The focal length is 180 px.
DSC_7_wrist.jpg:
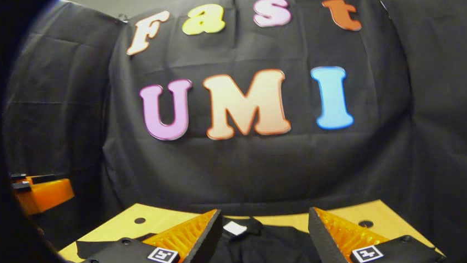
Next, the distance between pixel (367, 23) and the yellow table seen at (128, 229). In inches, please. 59.8
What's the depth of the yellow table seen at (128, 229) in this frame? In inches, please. 19.8
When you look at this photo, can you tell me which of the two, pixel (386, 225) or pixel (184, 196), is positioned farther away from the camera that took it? pixel (184, 196)
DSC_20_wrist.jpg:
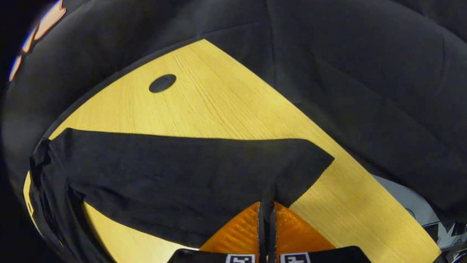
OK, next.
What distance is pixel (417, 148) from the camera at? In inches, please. 16.7
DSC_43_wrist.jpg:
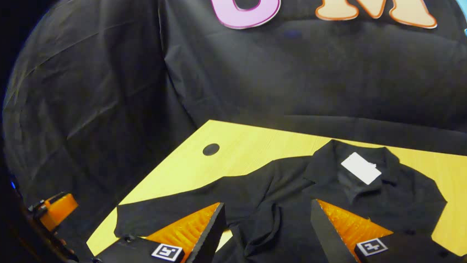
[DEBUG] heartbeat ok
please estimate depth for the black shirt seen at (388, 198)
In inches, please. 8.2
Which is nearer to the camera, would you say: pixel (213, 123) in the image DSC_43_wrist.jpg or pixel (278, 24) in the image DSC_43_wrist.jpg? pixel (278, 24) in the image DSC_43_wrist.jpg
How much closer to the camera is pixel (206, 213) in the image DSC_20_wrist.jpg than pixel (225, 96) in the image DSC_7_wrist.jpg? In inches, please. 24.5
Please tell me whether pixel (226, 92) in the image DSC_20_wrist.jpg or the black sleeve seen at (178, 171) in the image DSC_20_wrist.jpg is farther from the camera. pixel (226, 92) in the image DSC_20_wrist.jpg
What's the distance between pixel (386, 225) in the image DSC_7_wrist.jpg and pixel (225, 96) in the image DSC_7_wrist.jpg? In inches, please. 32.2
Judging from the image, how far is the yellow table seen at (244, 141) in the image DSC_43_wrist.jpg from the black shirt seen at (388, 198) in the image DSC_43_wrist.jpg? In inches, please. 15.9
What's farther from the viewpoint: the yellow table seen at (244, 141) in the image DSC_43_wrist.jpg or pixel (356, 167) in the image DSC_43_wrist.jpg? yellow table seen at (244, 141) in the image DSC_43_wrist.jpg
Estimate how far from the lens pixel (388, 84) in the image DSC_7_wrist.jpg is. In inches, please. 23.5
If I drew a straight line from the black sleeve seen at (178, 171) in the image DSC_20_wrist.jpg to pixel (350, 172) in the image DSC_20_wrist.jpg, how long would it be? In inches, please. 6.5
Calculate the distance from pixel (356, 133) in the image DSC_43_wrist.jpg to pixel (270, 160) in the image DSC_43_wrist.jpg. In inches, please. 14.1
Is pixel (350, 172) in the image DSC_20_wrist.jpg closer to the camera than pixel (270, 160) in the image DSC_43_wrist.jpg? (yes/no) yes
